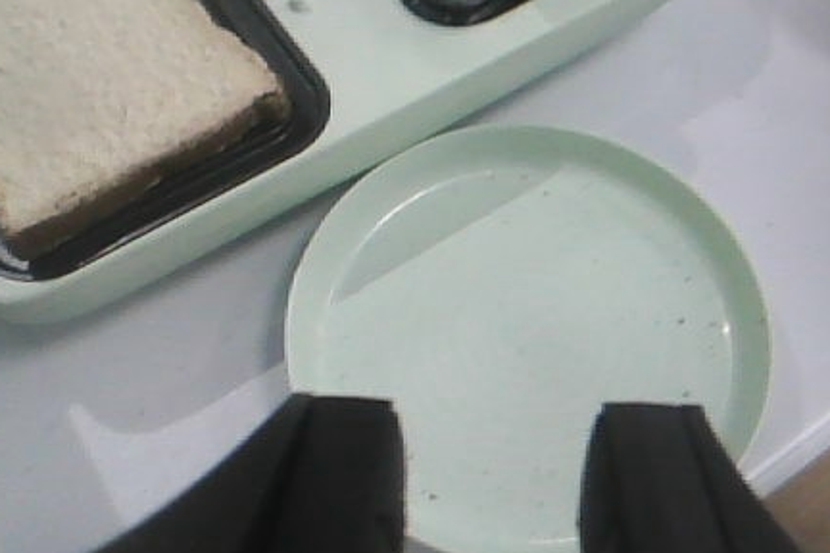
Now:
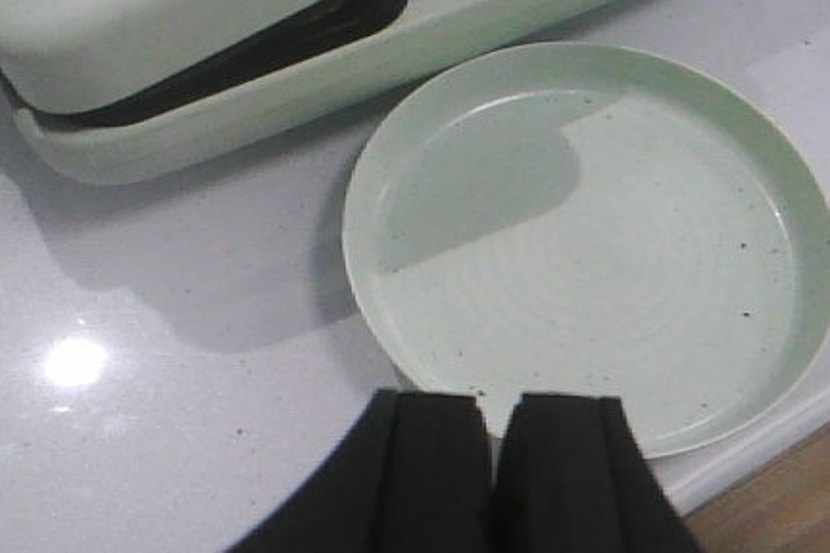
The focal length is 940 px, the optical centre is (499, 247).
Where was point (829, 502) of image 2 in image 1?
hidden
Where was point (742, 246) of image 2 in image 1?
[680, 322]
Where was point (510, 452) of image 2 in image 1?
on the gripper
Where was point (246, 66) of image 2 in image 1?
[176, 202]
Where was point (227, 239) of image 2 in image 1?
[179, 354]
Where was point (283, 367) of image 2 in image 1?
hidden
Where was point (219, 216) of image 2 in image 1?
[170, 329]
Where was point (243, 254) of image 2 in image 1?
[194, 369]
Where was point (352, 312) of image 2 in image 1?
hidden
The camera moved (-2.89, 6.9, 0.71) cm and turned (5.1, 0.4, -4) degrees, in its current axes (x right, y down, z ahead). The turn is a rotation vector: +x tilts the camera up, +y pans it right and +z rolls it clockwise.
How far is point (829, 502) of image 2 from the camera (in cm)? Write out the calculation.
Match in image 1: hidden, so can't triangulate
Depth ≈ 112.1 cm
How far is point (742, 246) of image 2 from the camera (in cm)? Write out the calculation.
Match in image 1: (680, 322)
Lens distortion: small
With the camera's turn undone = (680, 322) rotated by (-5.1, -0.4, 4) degrees = (667, 419)
Disparity in y = 419 − 246 = 173 px
Pixels from centre = 419 − 247 = 172 px
Depth = (focal length × move down − pixels from centre × move ahead) / disparity = (940 × 6.9 − 172 × 0.71) / 173 = (6486 − 122.12) / 173 = 6363.88 / 173 = 36.8 cm
